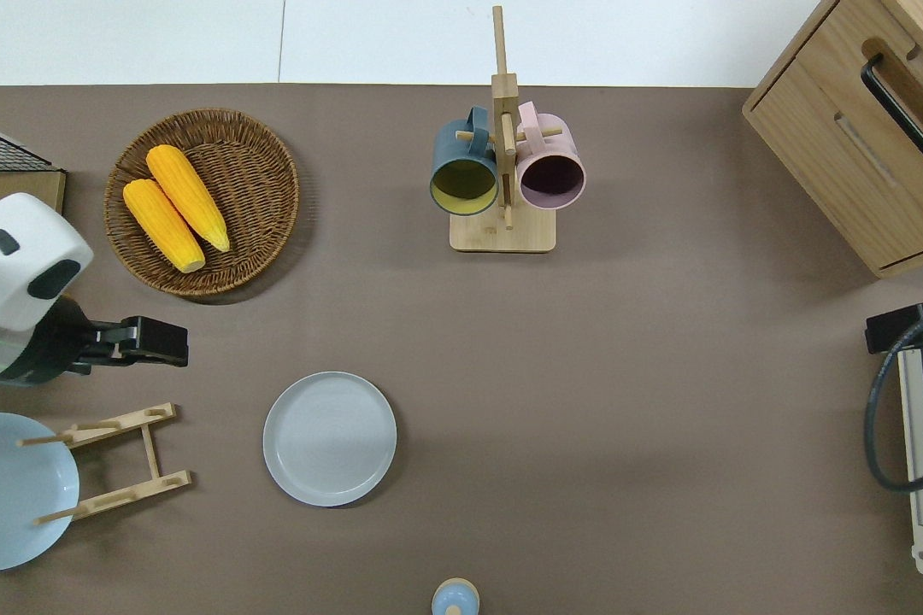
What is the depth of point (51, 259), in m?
0.37
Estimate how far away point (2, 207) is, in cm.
36.6
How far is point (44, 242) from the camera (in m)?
0.36
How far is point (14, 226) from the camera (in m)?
0.36
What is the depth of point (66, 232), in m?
0.38
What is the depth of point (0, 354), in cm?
38.2
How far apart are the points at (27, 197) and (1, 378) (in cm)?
12.4
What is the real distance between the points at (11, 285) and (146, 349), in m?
0.12
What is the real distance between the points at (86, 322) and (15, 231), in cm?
10.0
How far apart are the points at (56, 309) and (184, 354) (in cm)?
12.5
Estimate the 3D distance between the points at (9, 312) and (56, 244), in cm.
4.9
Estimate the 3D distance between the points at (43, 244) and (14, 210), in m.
0.03
